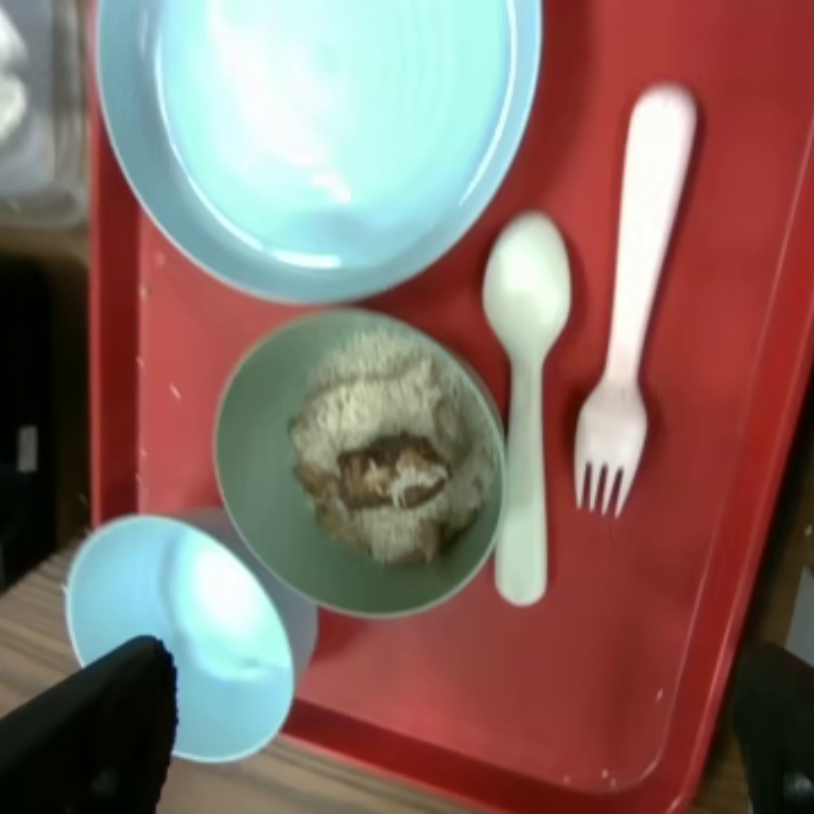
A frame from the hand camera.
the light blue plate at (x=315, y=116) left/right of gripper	left
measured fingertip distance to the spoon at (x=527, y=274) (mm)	203
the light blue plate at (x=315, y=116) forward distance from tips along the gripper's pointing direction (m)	0.24
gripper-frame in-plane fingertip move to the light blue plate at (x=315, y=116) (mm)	57 to the left and 55 up
